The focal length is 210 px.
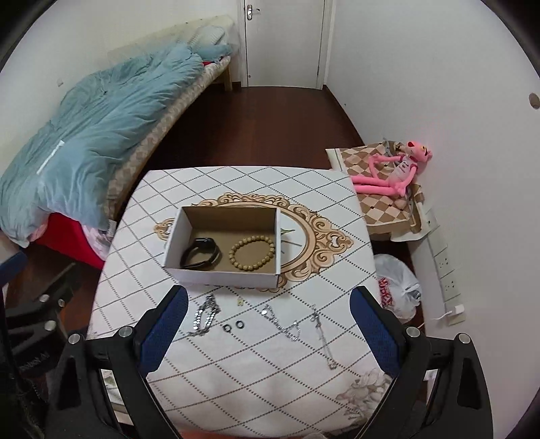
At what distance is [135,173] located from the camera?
594mm

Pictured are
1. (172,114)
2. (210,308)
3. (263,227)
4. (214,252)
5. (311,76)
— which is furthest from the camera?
(311,76)

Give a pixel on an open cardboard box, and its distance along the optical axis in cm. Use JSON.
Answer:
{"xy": [176, 243], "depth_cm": 33.0}

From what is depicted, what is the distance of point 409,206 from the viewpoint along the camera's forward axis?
716 millimetres

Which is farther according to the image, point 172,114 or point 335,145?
point 335,145

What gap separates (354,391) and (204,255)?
0.36 metres

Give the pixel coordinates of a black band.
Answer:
(201, 257)

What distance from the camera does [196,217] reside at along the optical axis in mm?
371

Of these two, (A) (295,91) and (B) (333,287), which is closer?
(B) (333,287)

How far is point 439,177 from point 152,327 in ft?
2.83

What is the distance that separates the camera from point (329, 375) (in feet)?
0.85

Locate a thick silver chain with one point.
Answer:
(204, 316)

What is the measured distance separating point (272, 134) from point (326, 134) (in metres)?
0.40

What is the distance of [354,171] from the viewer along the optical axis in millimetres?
817

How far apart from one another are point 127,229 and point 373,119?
4.354ft

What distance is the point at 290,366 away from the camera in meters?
0.27

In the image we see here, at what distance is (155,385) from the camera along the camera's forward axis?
234 mm

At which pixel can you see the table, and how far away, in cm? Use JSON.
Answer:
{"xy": [236, 371], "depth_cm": 26.3}

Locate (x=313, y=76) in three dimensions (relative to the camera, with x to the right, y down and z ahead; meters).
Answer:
(0.497, -1.707, 1.824)

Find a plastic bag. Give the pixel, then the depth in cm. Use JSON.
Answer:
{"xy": [397, 284], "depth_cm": 60.4}

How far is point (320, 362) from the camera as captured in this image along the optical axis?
0.27 m

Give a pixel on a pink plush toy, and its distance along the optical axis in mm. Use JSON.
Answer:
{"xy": [395, 172], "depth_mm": 711}

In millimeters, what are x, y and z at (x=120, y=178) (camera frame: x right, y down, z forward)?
(-469, -162, 523)
